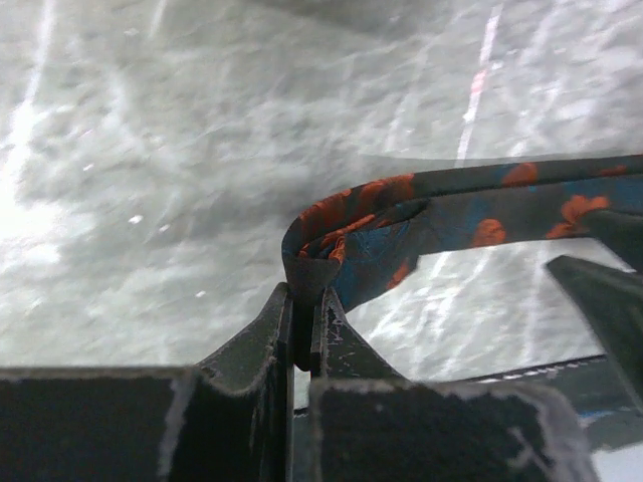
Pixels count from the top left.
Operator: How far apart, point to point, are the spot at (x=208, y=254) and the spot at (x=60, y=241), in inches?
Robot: It's about 2.2 in.
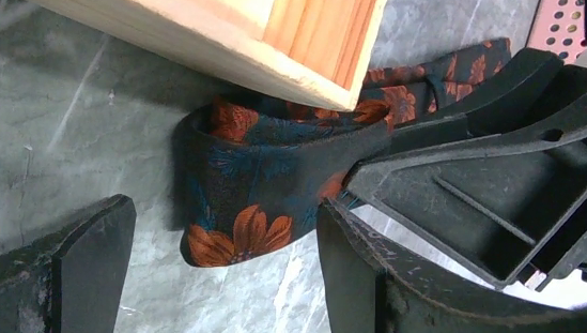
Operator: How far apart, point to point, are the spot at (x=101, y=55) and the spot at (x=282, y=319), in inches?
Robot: It's about 7.1 in.
